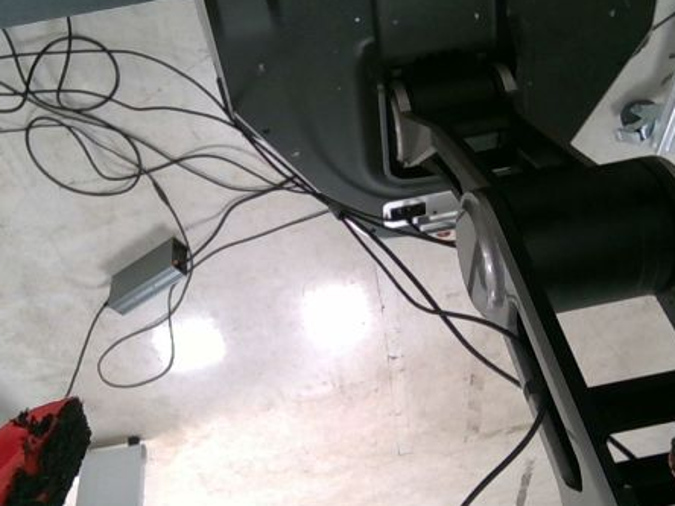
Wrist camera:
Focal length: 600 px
**Tell which is farther away: the spot at [481, 254] or the spot at [75, 450].**
The spot at [481, 254].

**Tell which is farther away: the spot at [8, 435] or the spot at [481, 290].**
The spot at [481, 290].

**Tell which is farther away: the spot at [617, 228] or the spot at [37, 418].**
The spot at [617, 228].

**Estimate the distance that separates the spot at [617, 228] and the spot at [610, 243].**
1.3 centimetres.

**From the camera, how far is the spot at [610, 243]?**
45.5 centimetres.

